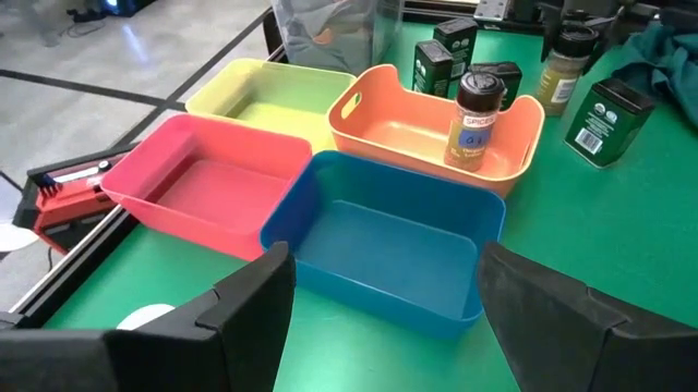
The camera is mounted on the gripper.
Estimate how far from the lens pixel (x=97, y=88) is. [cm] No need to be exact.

227 centimeters

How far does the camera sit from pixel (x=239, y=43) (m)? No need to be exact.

2.53 meters

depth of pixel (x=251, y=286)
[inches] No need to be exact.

3 inches

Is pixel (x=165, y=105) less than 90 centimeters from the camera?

No

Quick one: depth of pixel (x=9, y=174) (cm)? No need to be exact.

177 centimeters

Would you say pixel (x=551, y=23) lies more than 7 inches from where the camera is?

Yes

